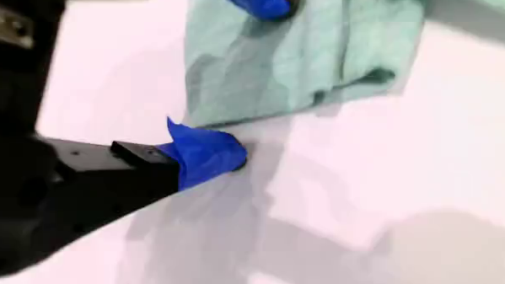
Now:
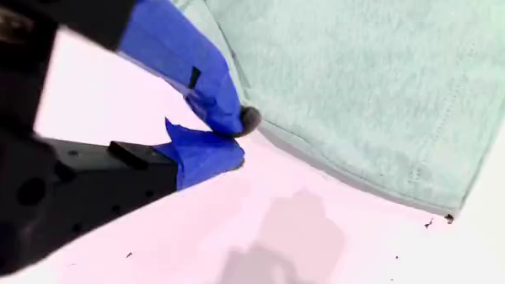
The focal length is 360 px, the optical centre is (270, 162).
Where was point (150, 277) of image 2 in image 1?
out of view
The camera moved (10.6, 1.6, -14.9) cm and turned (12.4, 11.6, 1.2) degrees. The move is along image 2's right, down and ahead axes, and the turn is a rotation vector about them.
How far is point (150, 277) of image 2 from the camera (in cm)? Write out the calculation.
Match in image 1: out of view, so can't triangulate
Estimated depth ~ 20.1 cm
